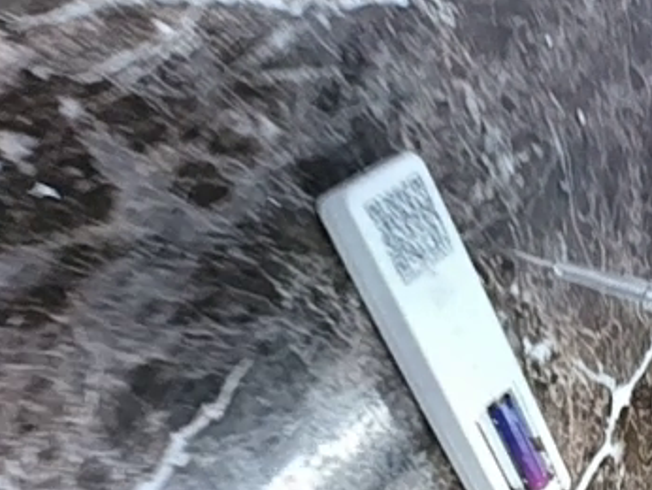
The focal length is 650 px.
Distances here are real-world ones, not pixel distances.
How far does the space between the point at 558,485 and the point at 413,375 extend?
0.08 metres

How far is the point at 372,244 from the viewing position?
0.20 metres

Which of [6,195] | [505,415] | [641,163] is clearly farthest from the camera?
[641,163]

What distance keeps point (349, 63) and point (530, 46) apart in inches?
4.16

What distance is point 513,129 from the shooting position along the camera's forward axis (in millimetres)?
268

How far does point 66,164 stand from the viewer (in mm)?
173

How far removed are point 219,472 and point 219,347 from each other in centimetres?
3.8

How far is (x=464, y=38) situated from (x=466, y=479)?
178mm

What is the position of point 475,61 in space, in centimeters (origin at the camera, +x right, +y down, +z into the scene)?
(6.2, -7.8, 26.0)

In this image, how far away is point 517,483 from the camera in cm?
22.6

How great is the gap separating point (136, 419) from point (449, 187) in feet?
0.47

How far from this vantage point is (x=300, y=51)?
8.53 inches

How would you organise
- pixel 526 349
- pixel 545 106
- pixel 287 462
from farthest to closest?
pixel 545 106 > pixel 526 349 > pixel 287 462

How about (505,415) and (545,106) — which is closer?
(505,415)

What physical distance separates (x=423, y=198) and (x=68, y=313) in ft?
0.38

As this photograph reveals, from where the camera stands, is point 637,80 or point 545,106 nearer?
point 545,106

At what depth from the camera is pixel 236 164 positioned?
200 mm

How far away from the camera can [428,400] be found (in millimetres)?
215

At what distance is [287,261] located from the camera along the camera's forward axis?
0.21m

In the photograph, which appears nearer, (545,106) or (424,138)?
(424,138)

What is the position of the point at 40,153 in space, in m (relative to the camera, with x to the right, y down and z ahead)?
(-0.081, -0.025, 0.169)

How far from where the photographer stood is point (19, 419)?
0.520 feet

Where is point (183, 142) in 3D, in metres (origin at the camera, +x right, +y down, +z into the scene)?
(-0.043, -0.031, 0.192)
